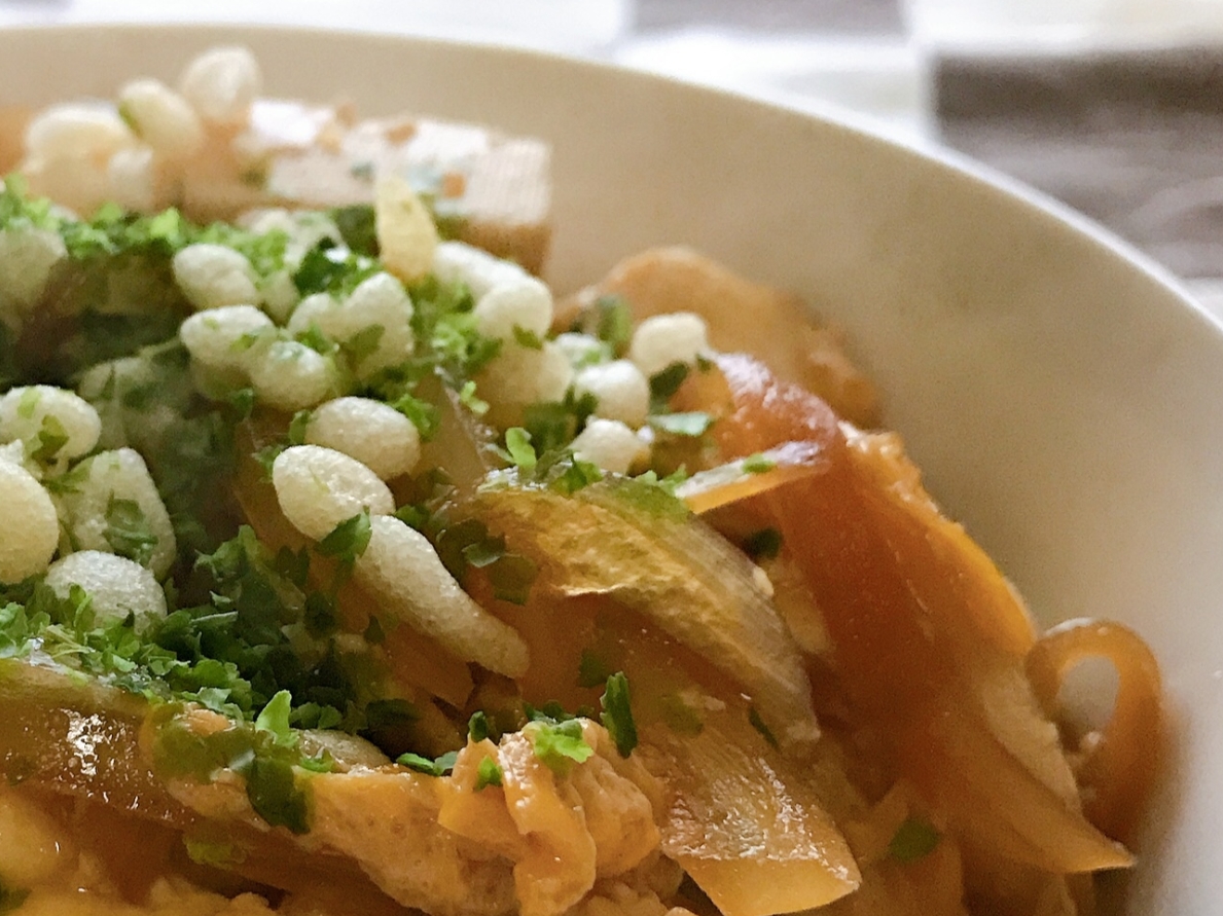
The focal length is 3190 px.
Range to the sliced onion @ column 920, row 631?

About 22.4 centimetres

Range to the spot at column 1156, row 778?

About 22.0 centimetres

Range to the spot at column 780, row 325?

About 26.6 centimetres

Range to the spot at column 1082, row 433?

About 24.6 centimetres

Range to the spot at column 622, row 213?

About 28.5 centimetres

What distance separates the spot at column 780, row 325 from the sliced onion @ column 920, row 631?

About 4.9 centimetres

